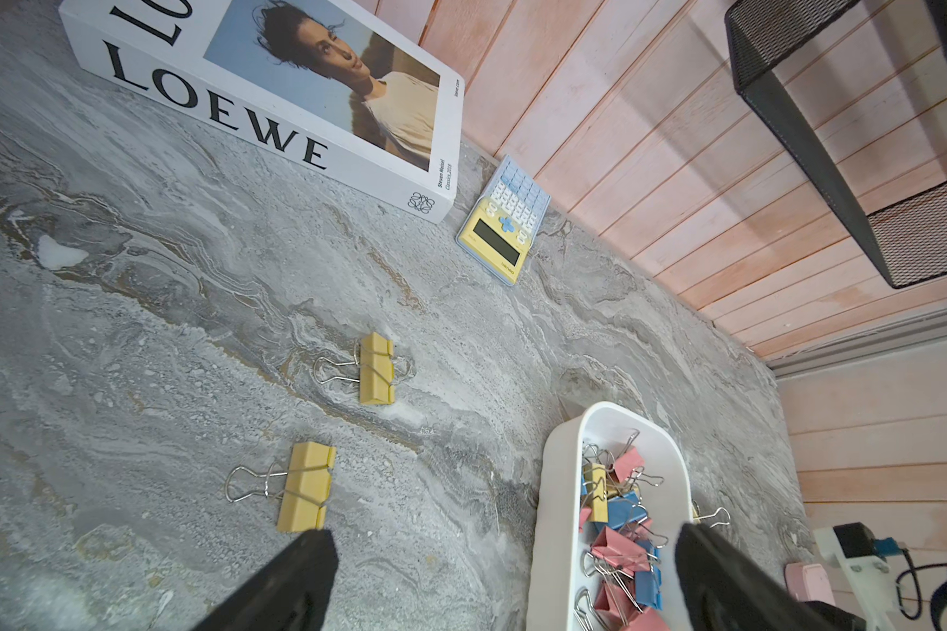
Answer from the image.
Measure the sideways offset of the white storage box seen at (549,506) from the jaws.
right 38 millimetres

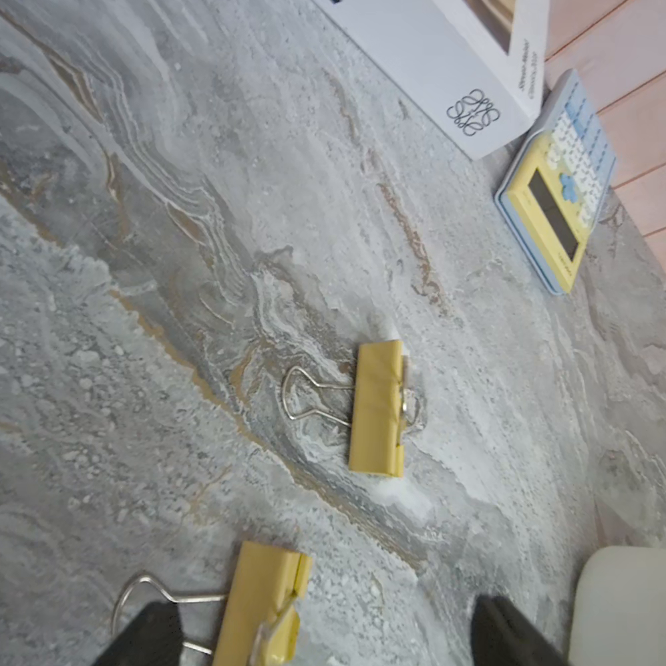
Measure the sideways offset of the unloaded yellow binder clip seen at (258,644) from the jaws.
left 20 millimetres

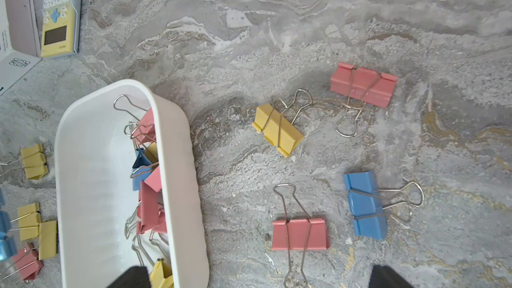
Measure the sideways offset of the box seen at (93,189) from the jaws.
left 216 millimetres

